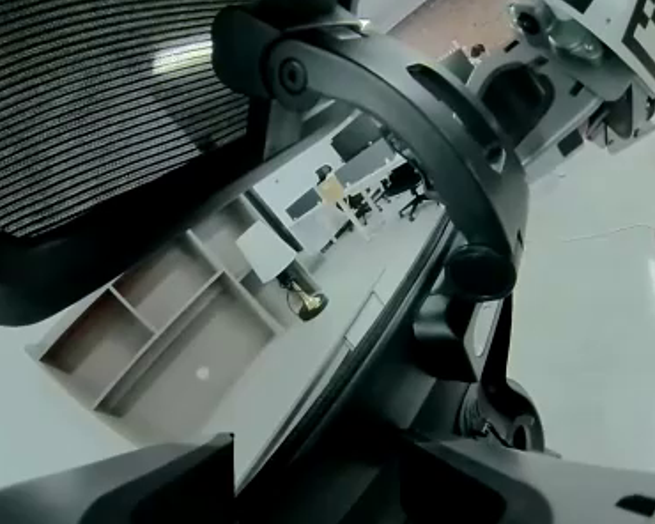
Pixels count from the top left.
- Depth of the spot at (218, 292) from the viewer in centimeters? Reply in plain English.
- That's 95.7 cm.
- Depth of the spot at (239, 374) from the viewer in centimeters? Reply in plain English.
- That's 94.6 cm.
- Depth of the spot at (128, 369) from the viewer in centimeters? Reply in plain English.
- That's 67.4 cm.
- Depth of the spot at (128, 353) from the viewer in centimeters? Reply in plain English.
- That's 70.5 cm.
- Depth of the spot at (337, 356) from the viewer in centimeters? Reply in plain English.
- That's 73.9 cm.
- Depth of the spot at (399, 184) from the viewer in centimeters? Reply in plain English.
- That's 330.8 cm.
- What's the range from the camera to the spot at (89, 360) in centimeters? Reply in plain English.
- Looks like 62.5 cm.
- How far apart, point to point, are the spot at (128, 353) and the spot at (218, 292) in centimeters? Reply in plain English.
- 38.2 cm
